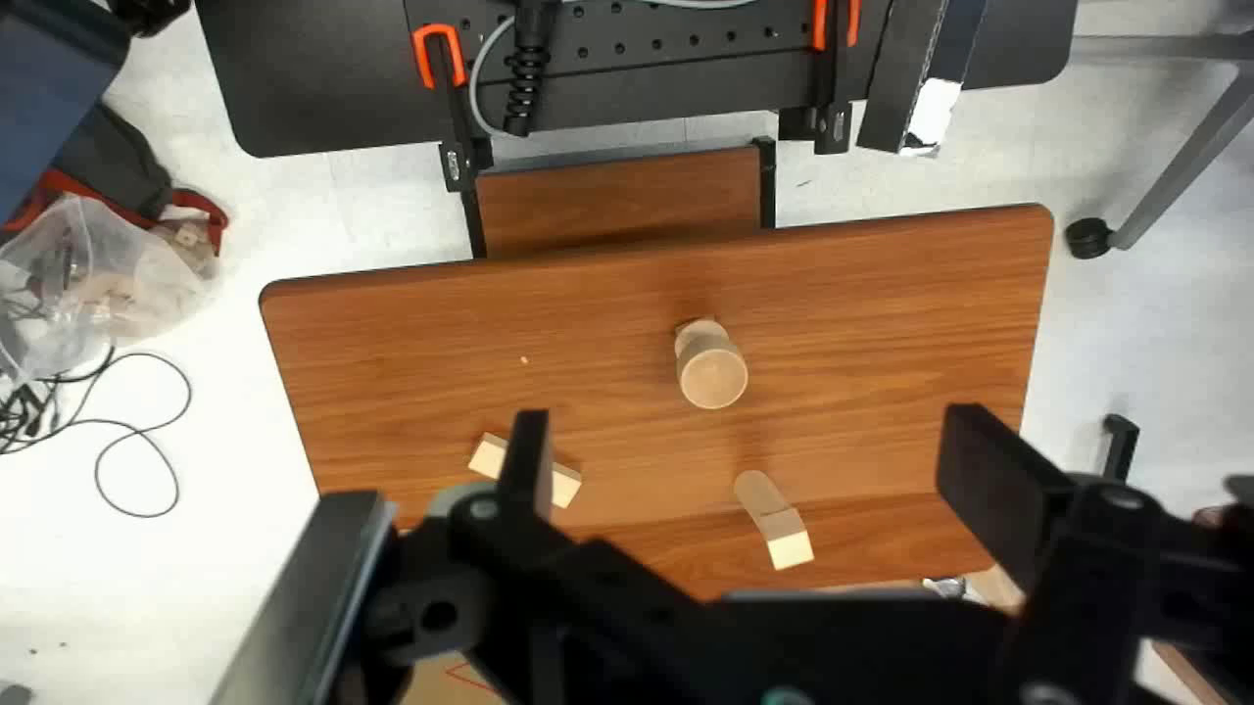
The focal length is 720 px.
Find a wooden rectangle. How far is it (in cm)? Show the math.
Location: (877, 311)
Opposite edges: (308, 455), (1025, 387)
Size in pixels = sqrt((1025 - 308)^2 + (455 - 387)^2) = 720 px
Real size ≈ 59.4 cm
Distance = focal length * real size / size in pixels = 720 * 59.4 / 720 = 59.4 cm
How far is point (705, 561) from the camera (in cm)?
66.5
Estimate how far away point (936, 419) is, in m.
0.61
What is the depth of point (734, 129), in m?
1.16
